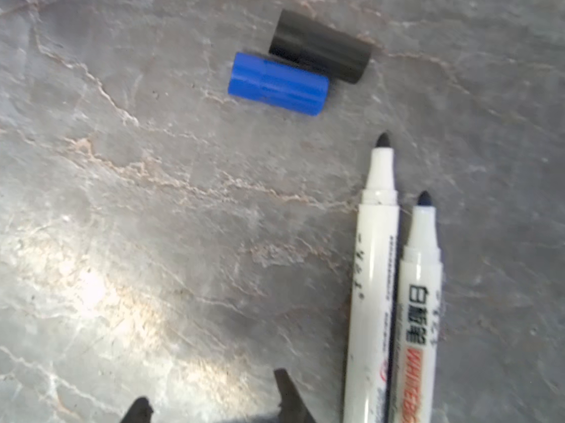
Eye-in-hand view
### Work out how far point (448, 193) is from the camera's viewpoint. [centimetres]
15

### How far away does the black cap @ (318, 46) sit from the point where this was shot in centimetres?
12

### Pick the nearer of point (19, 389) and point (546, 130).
point (19, 389)

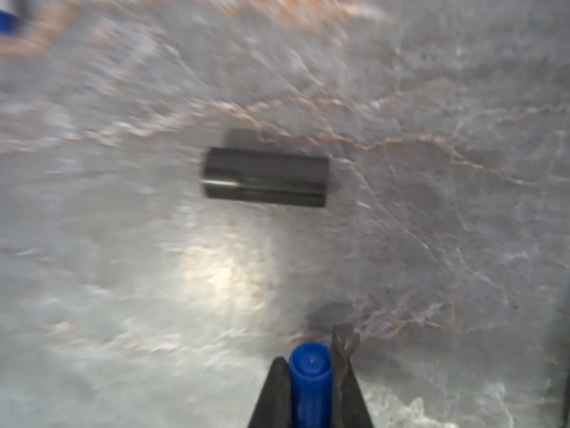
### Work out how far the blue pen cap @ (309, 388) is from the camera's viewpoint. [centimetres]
9

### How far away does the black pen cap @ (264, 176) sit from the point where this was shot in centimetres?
9

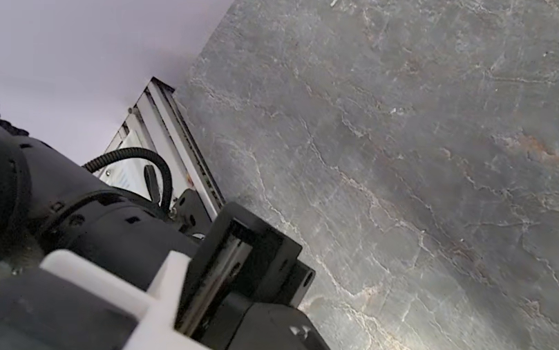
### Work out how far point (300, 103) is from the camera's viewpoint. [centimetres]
50

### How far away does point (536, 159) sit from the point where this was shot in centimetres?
30

